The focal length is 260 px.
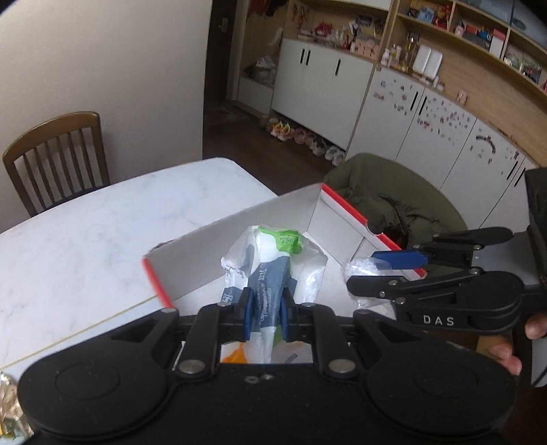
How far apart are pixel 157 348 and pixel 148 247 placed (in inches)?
13.87

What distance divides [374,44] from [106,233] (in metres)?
2.167

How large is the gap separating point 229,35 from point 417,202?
2.849 metres

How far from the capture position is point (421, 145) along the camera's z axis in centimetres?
147.1

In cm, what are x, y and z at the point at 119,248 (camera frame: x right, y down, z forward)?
(-24.6, 2.4, 37.0)

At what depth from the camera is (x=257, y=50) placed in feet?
7.593

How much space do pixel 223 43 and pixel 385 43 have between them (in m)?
1.853

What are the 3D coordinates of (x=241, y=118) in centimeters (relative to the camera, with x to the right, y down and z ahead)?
(-30.2, -125.5, 259.1)

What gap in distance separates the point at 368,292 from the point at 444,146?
1.698 meters

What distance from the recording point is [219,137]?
222.7 cm

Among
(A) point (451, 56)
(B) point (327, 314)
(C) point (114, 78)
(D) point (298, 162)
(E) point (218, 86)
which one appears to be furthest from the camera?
(E) point (218, 86)

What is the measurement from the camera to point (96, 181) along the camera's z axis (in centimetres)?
92.8

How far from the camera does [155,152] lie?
1179mm

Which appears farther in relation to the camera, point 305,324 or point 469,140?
point 469,140

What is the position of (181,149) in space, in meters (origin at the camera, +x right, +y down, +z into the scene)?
(-0.476, -0.455, 1.276)

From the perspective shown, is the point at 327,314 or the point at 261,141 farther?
the point at 261,141

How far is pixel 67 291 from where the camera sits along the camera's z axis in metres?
0.296

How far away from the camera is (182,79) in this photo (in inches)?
39.35

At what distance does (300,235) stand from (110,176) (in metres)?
1.245

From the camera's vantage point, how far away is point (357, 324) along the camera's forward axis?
8.9 centimetres

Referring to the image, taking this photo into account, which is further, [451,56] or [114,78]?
[451,56]

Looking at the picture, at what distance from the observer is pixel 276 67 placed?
2235 mm

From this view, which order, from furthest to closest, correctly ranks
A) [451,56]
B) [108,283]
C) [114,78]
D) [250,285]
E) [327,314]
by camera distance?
[451,56] > [114,78] > [108,283] > [250,285] > [327,314]
